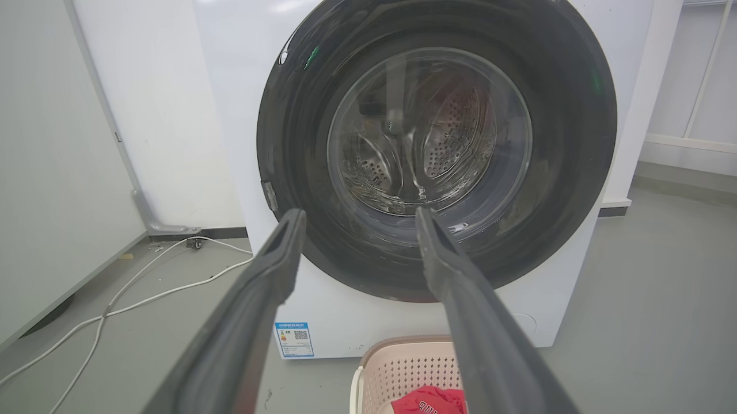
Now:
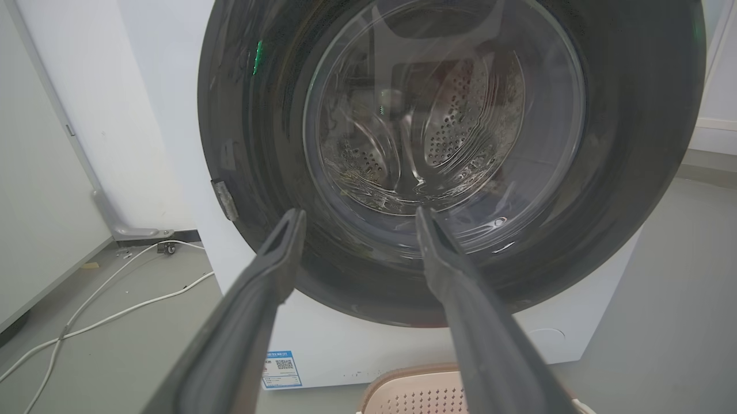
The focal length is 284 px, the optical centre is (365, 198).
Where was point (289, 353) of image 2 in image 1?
[305, 324]
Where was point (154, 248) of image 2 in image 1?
[184, 243]
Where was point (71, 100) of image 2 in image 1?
[120, 111]
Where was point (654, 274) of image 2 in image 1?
[632, 279]
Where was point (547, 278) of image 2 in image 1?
[510, 264]
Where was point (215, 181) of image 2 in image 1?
[264, 182]
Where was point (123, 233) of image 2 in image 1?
[156, 229]
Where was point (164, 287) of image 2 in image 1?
[193, 276]
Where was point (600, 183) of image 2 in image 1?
[547, 190]
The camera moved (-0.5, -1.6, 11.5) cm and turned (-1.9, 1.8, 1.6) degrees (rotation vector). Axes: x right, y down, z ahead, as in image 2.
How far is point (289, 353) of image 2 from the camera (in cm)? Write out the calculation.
Same point in image 1: (305, 324)
Lens distortion: small
With the camera's turn undone = (305, 324) rotated by (1.9, -1.8, -1.6) degrees = (300, 315)
Shift in y = 315 − 353 = -38 px
Pixels from centre = 315 − 198 = 117 px
Depth = (focal length × move down − pixels from centre × move ahead) ÷ shift = (284 × (-1.6) − 117 × 11.5) ÷ (-38) = (-454.4 − 1345.5) ÷ (-38) = -1799.9 ÷ (-38) = 47.4 cm
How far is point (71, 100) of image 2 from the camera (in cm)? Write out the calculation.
Same point in image 1: (120, 111)
Lens distortion: too large to triangulate
Depth by eye ≈ 83.7 cm
